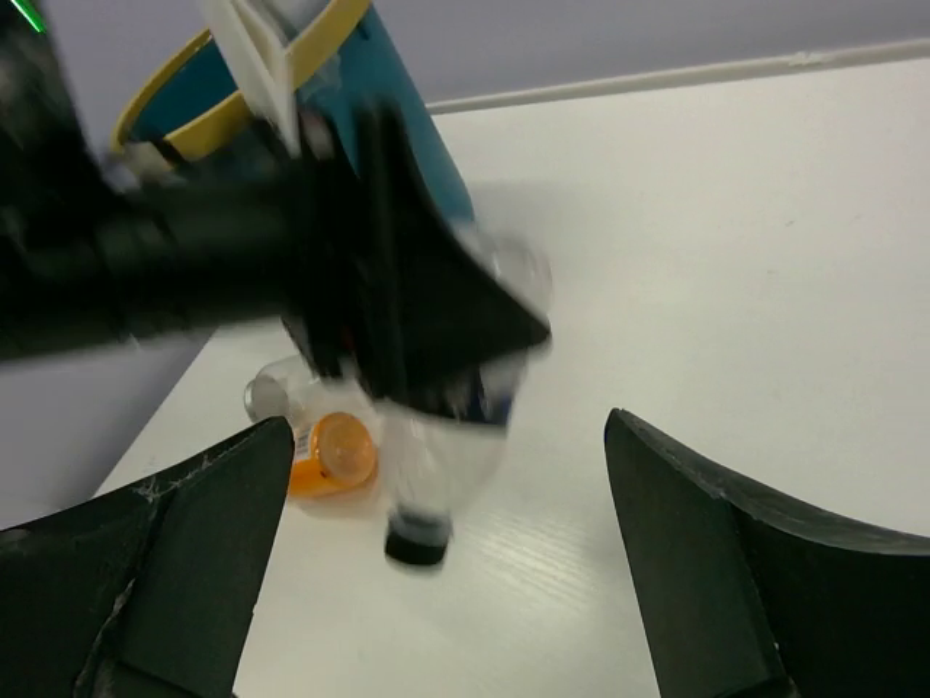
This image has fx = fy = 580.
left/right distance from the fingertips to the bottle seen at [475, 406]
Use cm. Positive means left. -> -0.9
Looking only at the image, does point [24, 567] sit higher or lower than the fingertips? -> lower
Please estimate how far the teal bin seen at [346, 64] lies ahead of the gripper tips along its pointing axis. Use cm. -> 33.6
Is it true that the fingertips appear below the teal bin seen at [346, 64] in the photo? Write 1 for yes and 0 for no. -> 1
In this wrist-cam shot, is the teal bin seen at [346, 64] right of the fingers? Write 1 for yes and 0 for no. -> 0
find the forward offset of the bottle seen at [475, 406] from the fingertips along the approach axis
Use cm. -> 5.5
